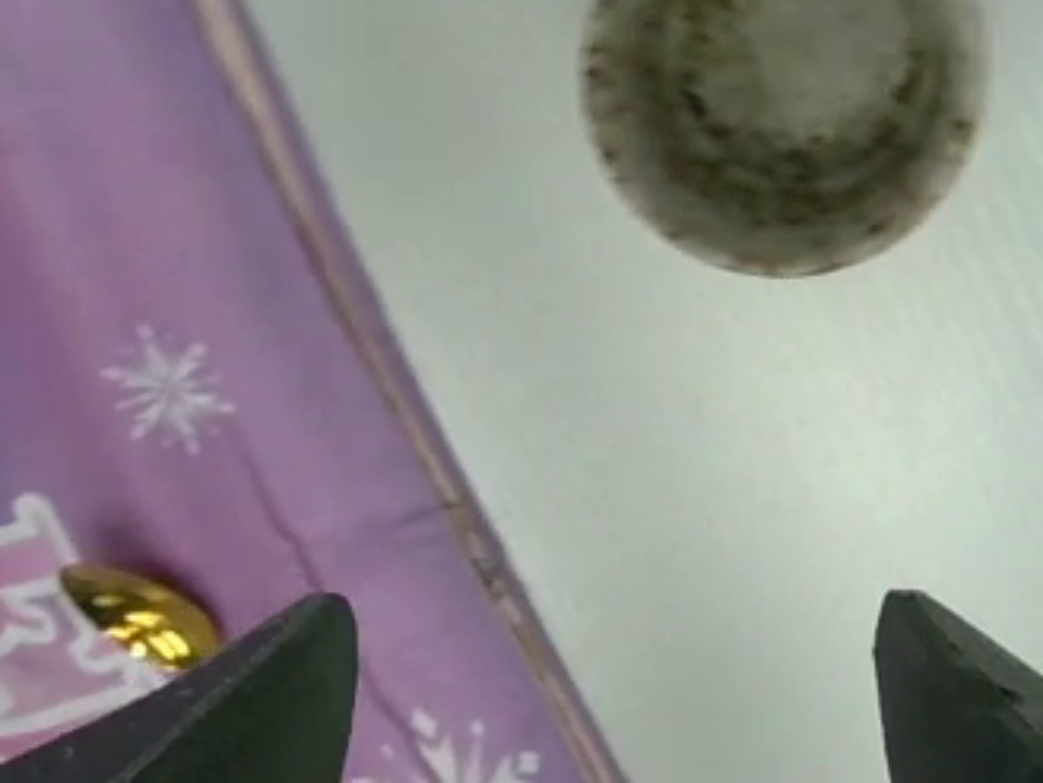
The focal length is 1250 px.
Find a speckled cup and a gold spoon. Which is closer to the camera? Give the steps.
Speckled cup: pixel (781, 71), depth ~ 26.2 cm
Gold spoon: pixel (153, 619), depth ~ 35.5 cm
Depths: 26.2 < 35.5
Closer: speckled cup
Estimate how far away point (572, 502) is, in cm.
32.0
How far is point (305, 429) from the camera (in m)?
0.329
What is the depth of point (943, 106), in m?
0.237
